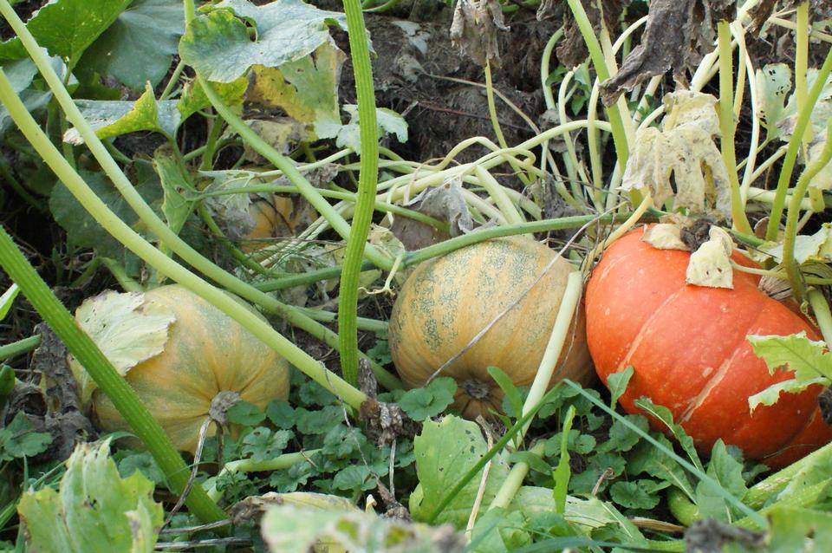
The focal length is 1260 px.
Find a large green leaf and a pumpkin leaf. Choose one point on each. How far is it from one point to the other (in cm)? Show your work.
Large green leaf: at (450, 469), depth ≈ 121.6 cm
Pumpkin leaf: at (682, 157), depth ≈ 134.8 cm
Difference across the image ≈ 40.4 cm
Depth difference = 134.8 - 121.6 = 13.2 cm
Distance = √(difference across the image² + depth difference²) = √(40.4² + 13.2²) = 42.5 cm
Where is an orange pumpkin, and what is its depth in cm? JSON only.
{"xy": [472, 308], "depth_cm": 143.9}
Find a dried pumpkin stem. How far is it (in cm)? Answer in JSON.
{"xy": [555, 342], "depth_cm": 138.8}
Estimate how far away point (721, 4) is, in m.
1.306
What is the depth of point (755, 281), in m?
1.393
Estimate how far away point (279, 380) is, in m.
1.458
